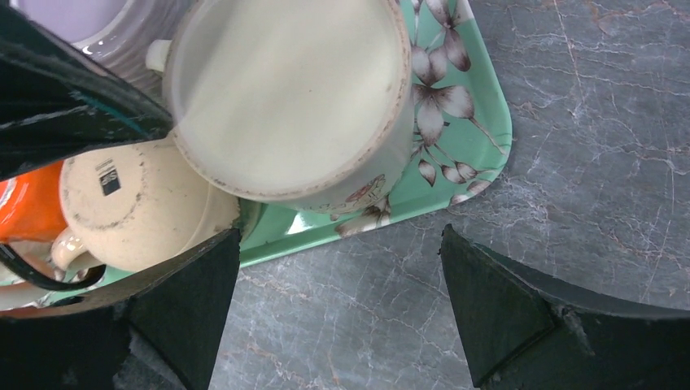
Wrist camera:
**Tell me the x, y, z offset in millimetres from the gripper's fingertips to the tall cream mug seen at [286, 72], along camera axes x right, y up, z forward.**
(-20, 64, -15)

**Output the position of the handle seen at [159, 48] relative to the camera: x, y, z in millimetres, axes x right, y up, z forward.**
(-94, 76, 178)

